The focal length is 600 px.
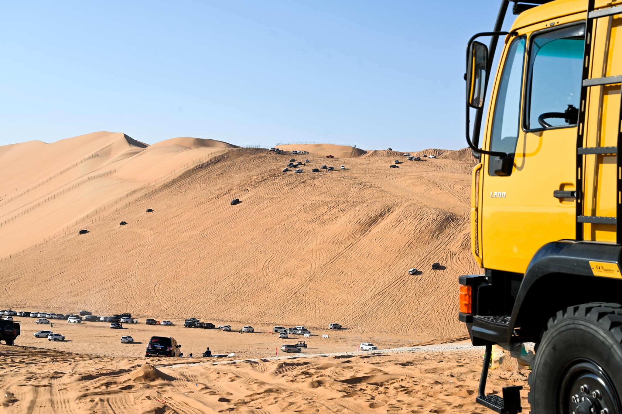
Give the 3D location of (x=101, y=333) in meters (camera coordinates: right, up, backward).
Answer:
(-12.70, -7.66, -36.69)

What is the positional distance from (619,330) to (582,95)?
1.92 meters

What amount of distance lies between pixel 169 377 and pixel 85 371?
186cm

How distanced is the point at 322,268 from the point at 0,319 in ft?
112

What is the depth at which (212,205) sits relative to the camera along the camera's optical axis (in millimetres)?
74625

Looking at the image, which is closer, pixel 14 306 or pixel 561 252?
pixel 561 252

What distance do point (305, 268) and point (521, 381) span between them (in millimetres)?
43587

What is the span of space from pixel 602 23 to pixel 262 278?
4983 cm

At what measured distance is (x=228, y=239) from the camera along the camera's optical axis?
208 ft

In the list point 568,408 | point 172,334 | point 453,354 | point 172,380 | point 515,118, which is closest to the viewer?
point 568,408

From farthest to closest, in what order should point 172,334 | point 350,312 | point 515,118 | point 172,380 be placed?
1. point 350,312
2. point 172,334
3. point 172,380
4. point 515,118

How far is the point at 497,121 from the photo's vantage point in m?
6.14

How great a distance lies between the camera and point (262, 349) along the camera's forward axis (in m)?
30.9

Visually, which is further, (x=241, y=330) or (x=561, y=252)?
(x=241, y=330)

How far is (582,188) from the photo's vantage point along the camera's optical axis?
4957mm

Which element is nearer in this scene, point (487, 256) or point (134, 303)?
point (487, 256)

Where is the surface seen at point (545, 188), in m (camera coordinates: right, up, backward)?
(2.11, 0.16, -5.43)

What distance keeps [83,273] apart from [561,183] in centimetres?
6062

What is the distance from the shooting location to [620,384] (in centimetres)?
422

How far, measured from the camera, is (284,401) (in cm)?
947

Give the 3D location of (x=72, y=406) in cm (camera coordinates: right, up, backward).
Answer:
(-369, -308, -933)

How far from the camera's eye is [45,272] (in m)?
62.1

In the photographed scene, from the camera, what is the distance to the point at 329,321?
44438 millimetres
